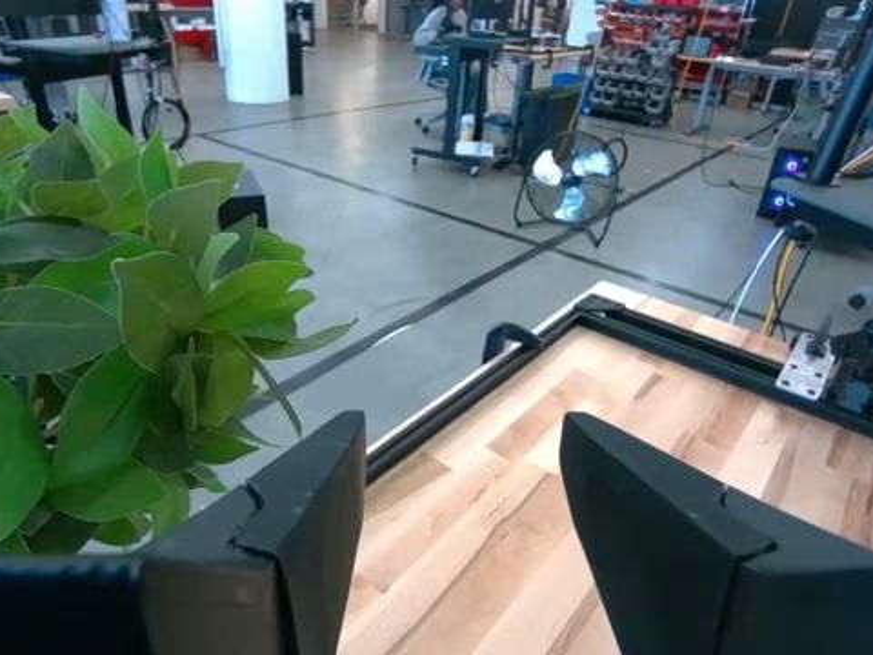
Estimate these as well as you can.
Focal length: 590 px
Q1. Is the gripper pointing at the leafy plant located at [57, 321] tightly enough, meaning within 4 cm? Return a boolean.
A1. False

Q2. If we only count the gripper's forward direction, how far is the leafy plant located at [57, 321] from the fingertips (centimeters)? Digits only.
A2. 3.7

